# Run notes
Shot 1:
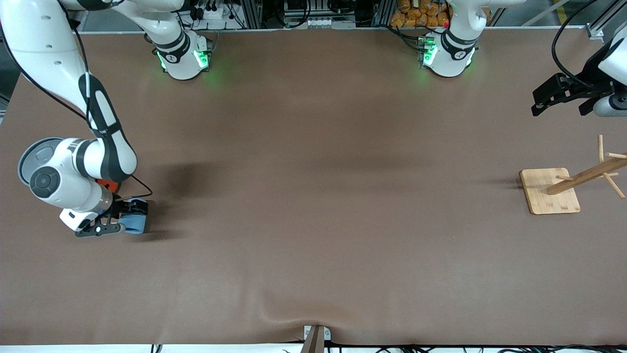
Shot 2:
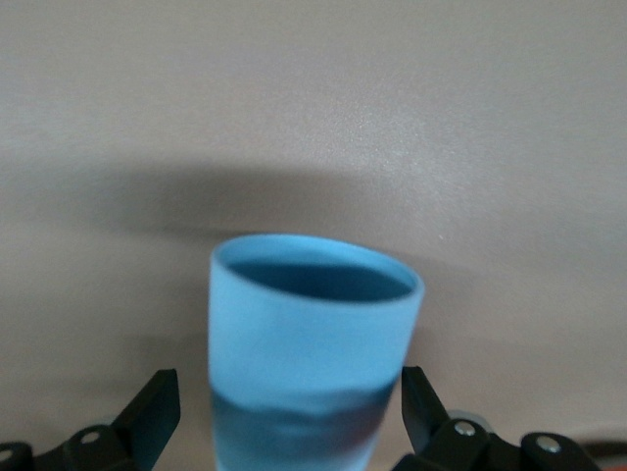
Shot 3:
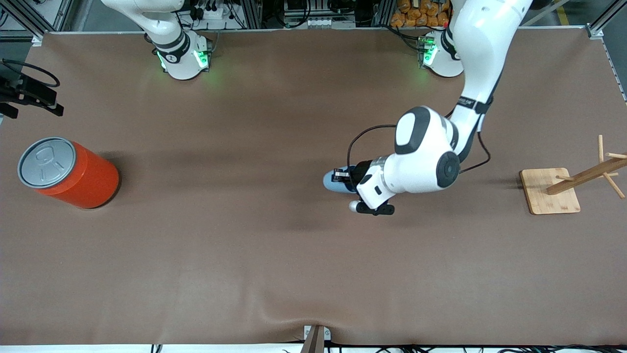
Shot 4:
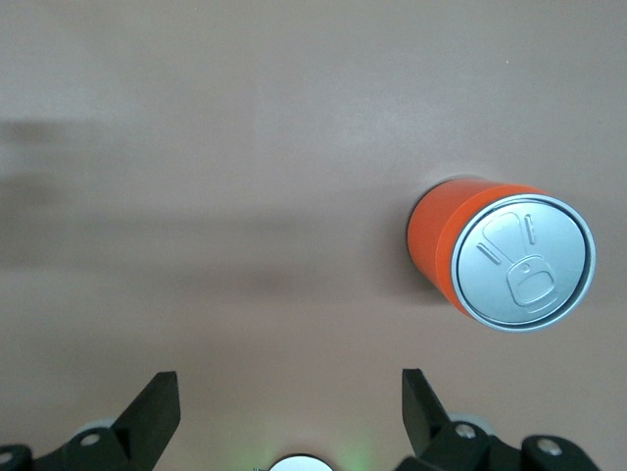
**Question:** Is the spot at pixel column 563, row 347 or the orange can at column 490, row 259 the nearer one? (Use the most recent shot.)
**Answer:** the orange can at column 490, row 259

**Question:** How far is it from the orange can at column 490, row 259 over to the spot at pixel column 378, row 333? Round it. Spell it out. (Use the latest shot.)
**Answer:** twenty-nine centimetres

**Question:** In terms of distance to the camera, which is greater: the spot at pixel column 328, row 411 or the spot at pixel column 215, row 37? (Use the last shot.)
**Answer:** the spot at pixel column 328, row 411

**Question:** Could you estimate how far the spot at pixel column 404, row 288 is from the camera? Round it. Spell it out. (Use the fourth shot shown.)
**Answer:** sixty-five centimetres

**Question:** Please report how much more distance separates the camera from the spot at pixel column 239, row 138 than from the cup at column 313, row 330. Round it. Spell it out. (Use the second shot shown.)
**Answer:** five centimetres

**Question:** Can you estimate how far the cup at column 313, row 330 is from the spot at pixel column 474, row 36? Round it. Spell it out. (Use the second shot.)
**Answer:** fourteen centimetres

